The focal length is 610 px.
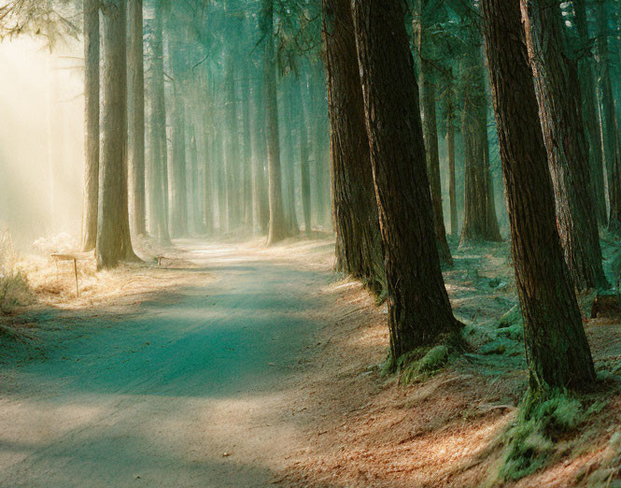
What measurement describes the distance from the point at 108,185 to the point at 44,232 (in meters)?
18.6

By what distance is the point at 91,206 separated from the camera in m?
17.7

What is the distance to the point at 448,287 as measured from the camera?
10.5 metres

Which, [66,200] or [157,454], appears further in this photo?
[66,200]

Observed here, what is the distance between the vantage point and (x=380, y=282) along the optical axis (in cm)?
1002

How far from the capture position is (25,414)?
599 cm

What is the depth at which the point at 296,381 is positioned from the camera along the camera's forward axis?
6.93 metres

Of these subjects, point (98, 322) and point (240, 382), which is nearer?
point (240, 382)

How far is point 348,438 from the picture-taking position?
16.7 feet

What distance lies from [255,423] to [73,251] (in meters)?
13.3

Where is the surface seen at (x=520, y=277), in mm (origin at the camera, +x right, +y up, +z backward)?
(1570, -248, -4464)

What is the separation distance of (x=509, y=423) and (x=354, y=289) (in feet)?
22.6

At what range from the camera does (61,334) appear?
929 cm

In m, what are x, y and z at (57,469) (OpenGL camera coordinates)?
(-1.90, -1.70, -4.72)

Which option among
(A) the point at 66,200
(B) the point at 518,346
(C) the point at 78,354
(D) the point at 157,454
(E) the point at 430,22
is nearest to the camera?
(D) the point at 157,454

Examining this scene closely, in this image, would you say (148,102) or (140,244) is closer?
(140,244)

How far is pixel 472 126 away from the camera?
62.2 ft

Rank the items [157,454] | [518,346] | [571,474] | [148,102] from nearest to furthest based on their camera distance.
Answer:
[571,474], [157,454], [518,346], [148,102]

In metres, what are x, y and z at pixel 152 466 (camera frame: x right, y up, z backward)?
(-1.21, -1.71, -4.76)

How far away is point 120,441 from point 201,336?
3.94 metres

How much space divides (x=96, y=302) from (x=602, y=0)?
1736cm

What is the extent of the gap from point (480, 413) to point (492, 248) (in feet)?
45.5

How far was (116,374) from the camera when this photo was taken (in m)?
7.35
